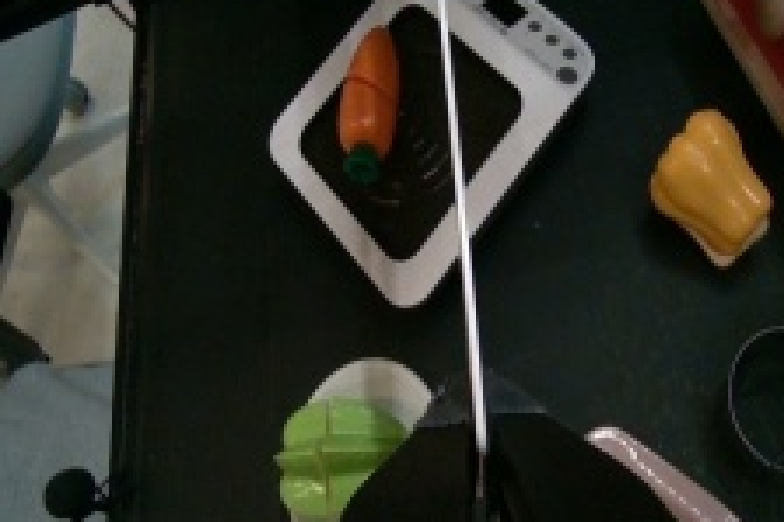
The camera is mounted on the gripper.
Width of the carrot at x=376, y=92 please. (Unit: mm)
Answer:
Best guess: 41 millimeters.
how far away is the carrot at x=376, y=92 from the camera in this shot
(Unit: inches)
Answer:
It's about 15.9 inches away.
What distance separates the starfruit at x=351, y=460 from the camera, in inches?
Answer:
That's 12.4 inches.
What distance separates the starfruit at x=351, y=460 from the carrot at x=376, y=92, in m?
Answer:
Roughly 0.207 meters.
